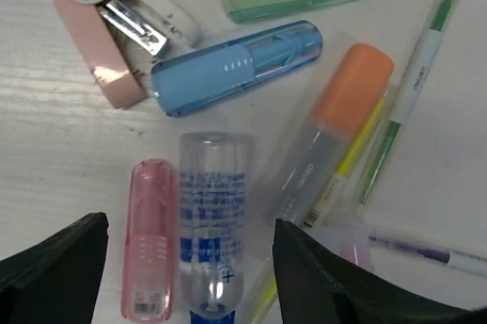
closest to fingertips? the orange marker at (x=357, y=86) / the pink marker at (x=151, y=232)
The pink marker.
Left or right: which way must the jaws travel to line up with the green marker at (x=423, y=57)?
Right.
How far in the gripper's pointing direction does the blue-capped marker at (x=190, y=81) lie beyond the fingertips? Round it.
8 cm.
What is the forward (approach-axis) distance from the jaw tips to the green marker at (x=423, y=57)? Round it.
10 cm.
